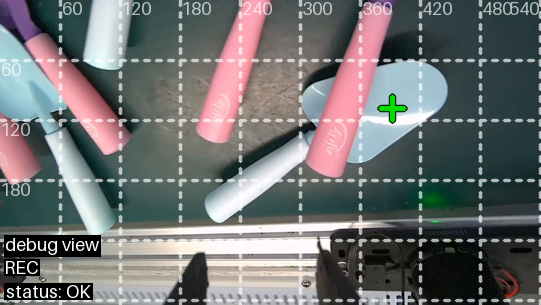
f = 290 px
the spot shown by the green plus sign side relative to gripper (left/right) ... right
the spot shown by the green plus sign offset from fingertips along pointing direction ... 11.5 cm
